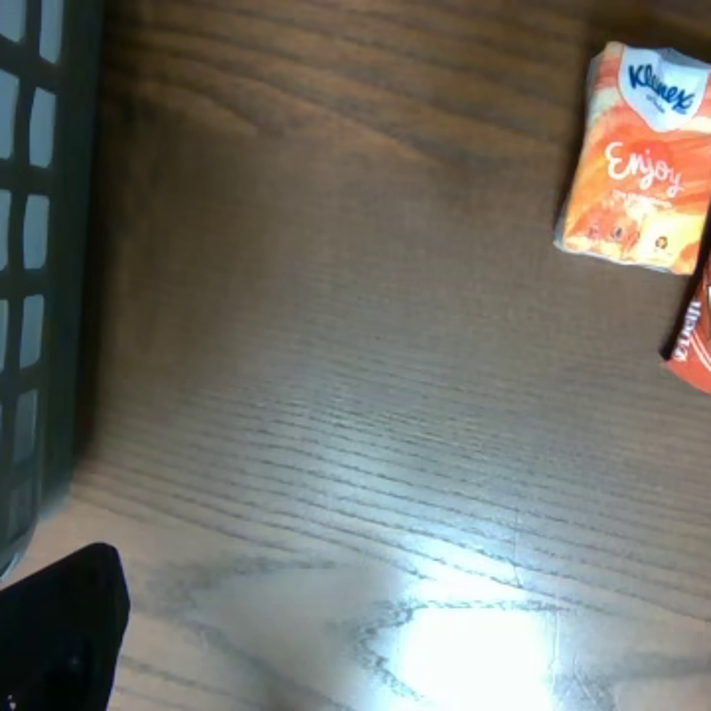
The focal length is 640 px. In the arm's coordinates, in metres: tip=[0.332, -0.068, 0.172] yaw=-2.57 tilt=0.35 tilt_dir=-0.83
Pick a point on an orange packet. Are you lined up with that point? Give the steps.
Orange packet: pixel (660, 95)
Where the gripper would land: (449, 386)
Error right in the image ≈ 0.074 m
Error up in the image ≈ 0.111 m
Image right, in the arm's axes = (cos(yaw), sin(yaw)) = (cos(-2.57), sin(-2.57)) = (-0.841, -0.541)
Image up, in the arm's axes = (-sin(yaw), cos(yaw)) = (0.541, -0.841)
Move = error right · image right + error up · image up = 0.074 · (-0.841, -0.541) + 0.111 · (0.541, -0.841) = (-0.002, -0.133) m
New position = tip + move = (0.332, -0.068) + (-0.002, -0.133) = (0.330, -0.201) m
Distance to move = √((-0.002)² + (-0.133)²) = 0.133 m
Lined up (within 0.02 m)? 0.133 ≥ 0.02, so no
